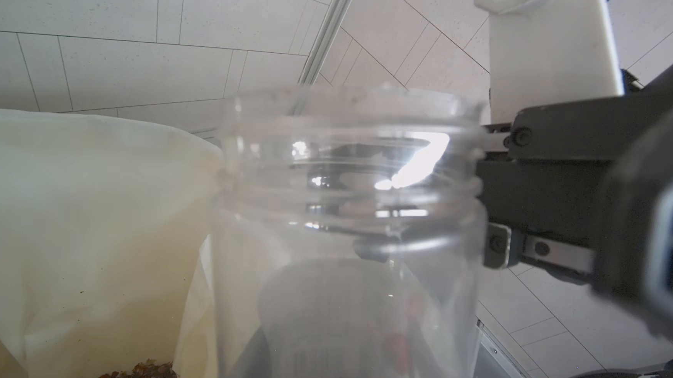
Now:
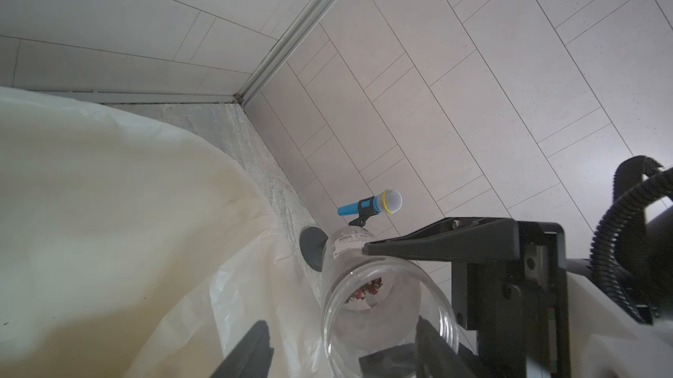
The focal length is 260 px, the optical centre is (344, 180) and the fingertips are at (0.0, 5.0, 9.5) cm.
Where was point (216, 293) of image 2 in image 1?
[206, 259]
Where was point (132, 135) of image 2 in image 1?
[127, 134]
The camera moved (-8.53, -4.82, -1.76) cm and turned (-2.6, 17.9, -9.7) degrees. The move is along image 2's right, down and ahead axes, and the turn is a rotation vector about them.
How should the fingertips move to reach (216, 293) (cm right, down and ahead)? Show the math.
Match in image 1: (206, 259)
Lens distortion: small
Corrected for the turn = (206, 259) rotated by (2.6, -17.9, 9.7) degrees = (64, 227)
Disparity in x = 64 - 216 = -152 px
Pixels from centre = 64 - 344 = -280 px
Depth = (focal length · move right - pixels from centre · move ahead) / disparity = (260 · (-8.53) - (-280) · (-1.76)) / (-152) = (-2217.8 - 492.8) / (-152) = -2710.6 / (-152) = 17.8 cm
Right of the camera ≈ -8.7 cm
Down from the camera ≈ 7.3 cm
From the fingertips = (right, down, depth) - fingertips = (-8.7, 7.3, 17.8) - (0.0, 5.0, 9.5) = (-8.7, 2.3, 8.3) cm
Between the fingers? no
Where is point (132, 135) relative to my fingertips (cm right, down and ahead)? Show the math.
Match in image 1: (127, 134)
Lens distortion: small
Corrected for the turn = (127, 134) rotated by (2.6, -17.9, 9.7) degrees = (-54, 38)
Disparity in x = -54 - 132 = -186 px
Pixels from centre = -54 - 344 = -398 px
Depth = (focal length · move right - pixels from centre · move ahead) / disparity = (260 · (-8.53) - (-398) · (-1.76)) / (-186) = (-2217.8 - 700.48) / (-186) = -2918.28 / (-186) = 15.7 cm
Right of the camera = (x - centre x) · depth / focal length = (132 - 344) · 15.7 / 260 = -12.8 cm
Down from the camera = (y - centre y) · depth / focal length = (135 - 180) · 15.7 / 260 = -2.7 cm
From the fingertips = (right, down, depth) - fingertips = (-12.8, -2.7, 15.7) - (0.0, 5.0, 9.5) = (-12.8, -7.7, 6.2) cm
Between the fingers? no
